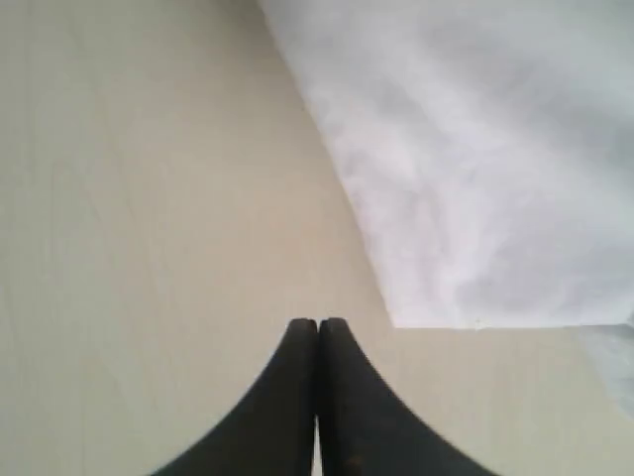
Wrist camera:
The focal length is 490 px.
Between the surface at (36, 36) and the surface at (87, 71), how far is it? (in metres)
0.019

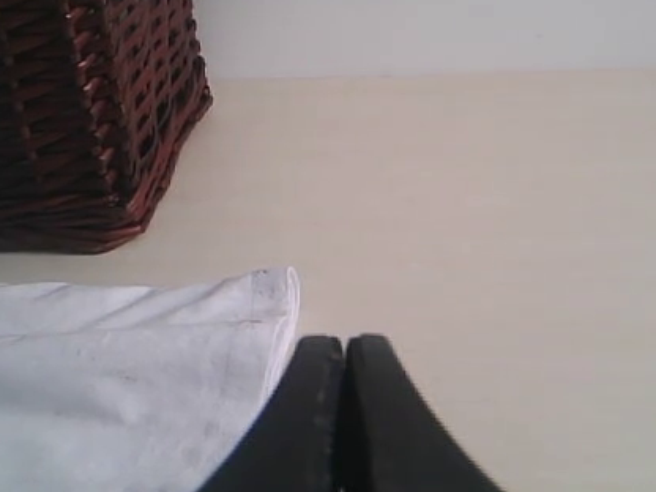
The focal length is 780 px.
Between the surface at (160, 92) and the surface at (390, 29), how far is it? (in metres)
0.219

